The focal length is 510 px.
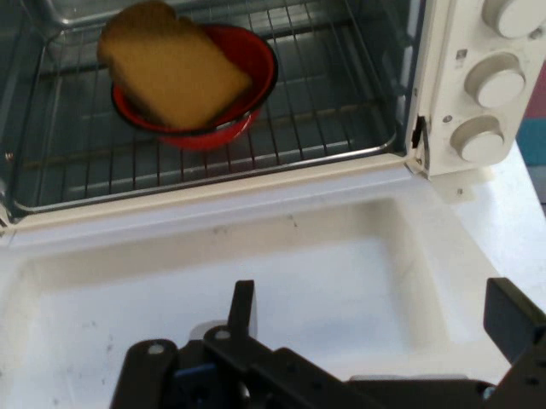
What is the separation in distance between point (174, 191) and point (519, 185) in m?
0.34

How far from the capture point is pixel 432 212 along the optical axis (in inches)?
19.04

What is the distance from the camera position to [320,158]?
1.653ft

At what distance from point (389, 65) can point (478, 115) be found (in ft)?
0.31

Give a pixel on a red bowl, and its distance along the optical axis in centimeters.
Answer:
(247, 64), 51.7 centimeters

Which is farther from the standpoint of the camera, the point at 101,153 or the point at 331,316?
the point at 101,153

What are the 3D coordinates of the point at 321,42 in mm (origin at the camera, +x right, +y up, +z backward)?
(58, 196, -626)

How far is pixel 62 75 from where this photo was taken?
636mm

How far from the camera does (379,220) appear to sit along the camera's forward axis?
487mm

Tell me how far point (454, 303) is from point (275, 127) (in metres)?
0.26

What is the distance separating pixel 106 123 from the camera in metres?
0.59

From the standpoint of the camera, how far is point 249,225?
1.667ft

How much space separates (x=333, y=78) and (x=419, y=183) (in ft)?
0.56

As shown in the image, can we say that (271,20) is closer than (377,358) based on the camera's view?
No

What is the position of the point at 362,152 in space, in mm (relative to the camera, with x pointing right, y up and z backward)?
(85, 49, -497)

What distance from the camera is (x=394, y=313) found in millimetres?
440

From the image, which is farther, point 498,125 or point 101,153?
point 101,153

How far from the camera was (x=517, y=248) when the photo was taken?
0.47m

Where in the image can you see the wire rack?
(324, 110)
